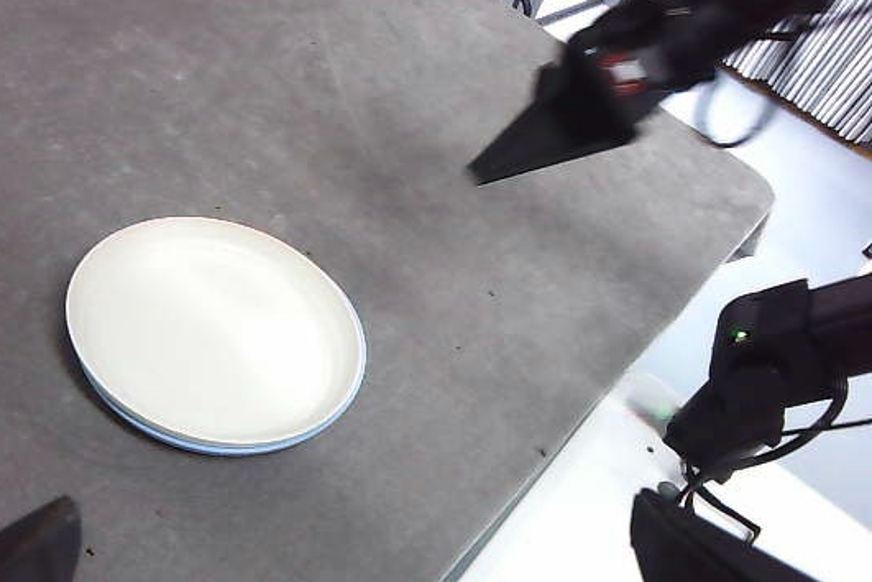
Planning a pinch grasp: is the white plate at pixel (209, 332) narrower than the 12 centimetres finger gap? no
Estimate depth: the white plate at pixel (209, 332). around 53.3 centimetres
